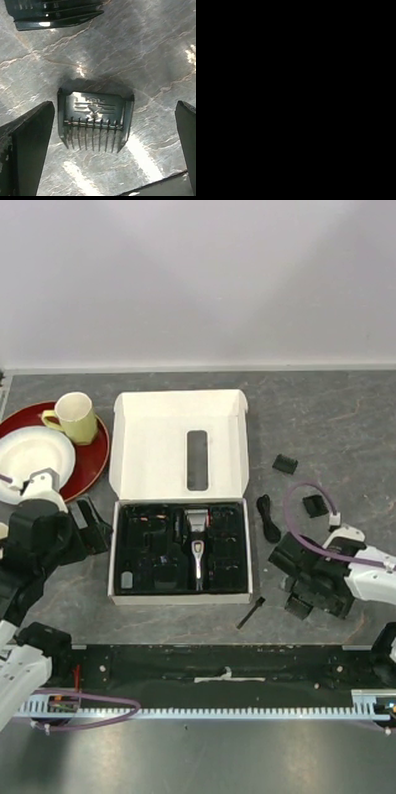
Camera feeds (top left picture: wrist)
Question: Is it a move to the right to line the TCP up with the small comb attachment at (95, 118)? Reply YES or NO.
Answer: NO.

